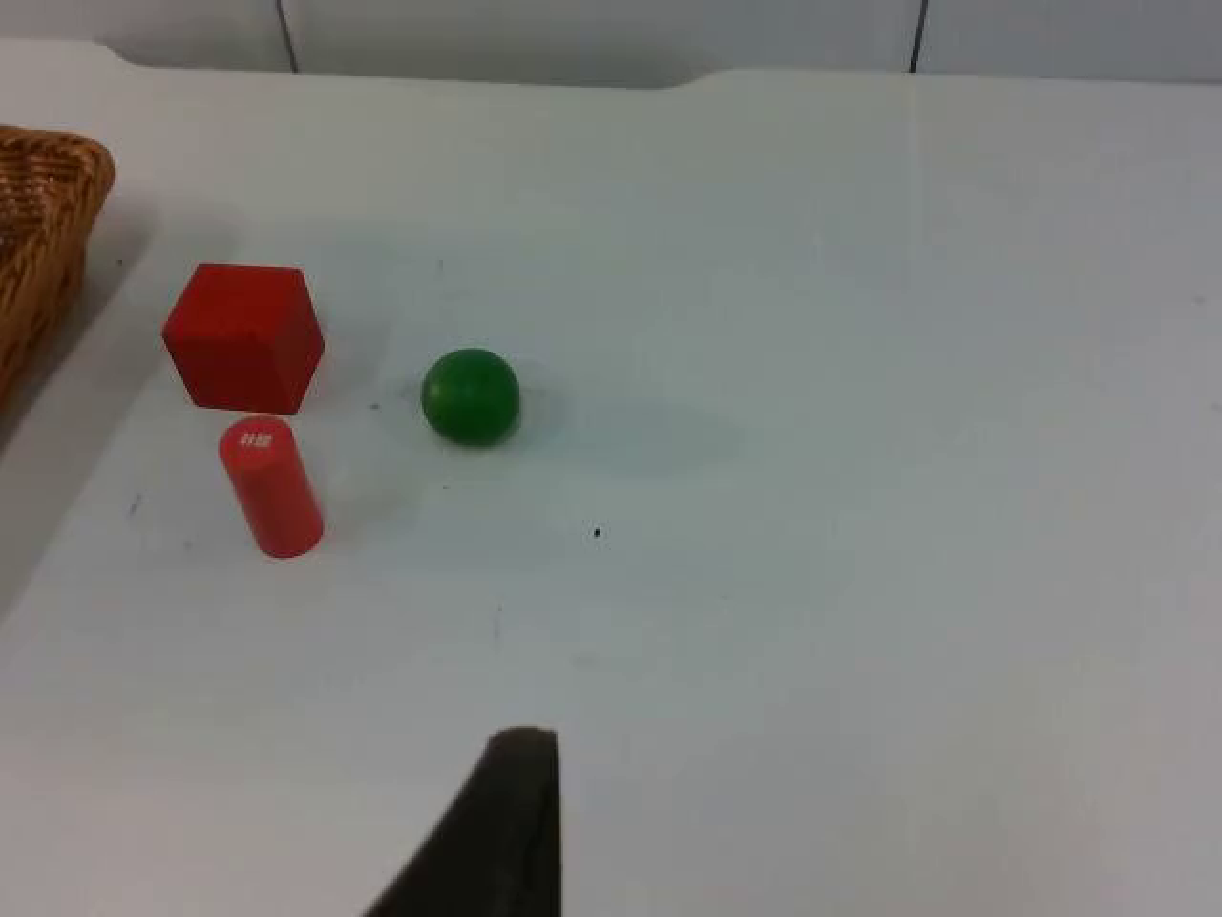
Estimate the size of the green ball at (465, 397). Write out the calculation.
True size ≈ 4.2 cm
Endpoints: (421, 397), (518, 397)
Size in pixels = 518 - 421 = 97 px
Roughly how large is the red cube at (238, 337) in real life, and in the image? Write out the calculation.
True size ≈ 7.4 cm
Endpoints: (163, 332), (323, 344)
Size in pixels = √((323 - 163)² + (344 - 332)²) = 160 px
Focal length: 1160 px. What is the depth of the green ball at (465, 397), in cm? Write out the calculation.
Distance from the camera = focal length · true size / size in pixels = 1160 · 4.2 / 97 = 50.2 cm
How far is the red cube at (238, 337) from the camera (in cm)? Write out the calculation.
Distance from the camera = focal length · true size / size in pixels = 1160 · 7.4 / 160 = 53.6 cm
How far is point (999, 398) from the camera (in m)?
0.54
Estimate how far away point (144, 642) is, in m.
0.46
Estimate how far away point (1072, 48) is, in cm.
70.2
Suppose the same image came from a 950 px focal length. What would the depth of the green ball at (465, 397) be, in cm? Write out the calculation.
Distance from the camera = focal length · true size / size in pixels = 950 · 4.2 / 97 = 41.1 cm
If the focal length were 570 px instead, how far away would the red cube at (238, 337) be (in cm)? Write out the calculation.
Distance from the camera = focal length · true size / size in pixels = 570 · 7.4 / 160 = 26.4 cm
